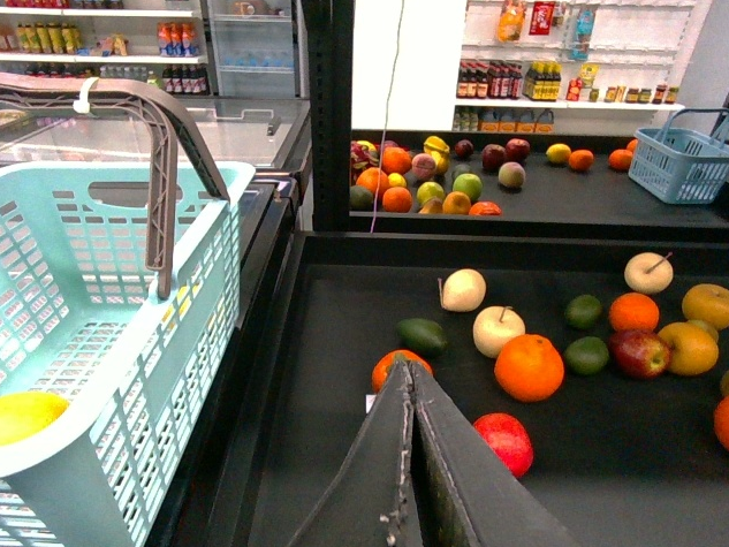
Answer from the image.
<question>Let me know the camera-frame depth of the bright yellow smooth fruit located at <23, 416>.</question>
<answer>14 inches</answer>
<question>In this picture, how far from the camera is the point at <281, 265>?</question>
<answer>33 inches</answer>
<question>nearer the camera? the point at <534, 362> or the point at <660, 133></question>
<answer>the point at <534, 362></answer>
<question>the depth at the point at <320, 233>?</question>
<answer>39 inches</answer>
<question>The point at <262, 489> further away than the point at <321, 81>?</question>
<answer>no</answer>
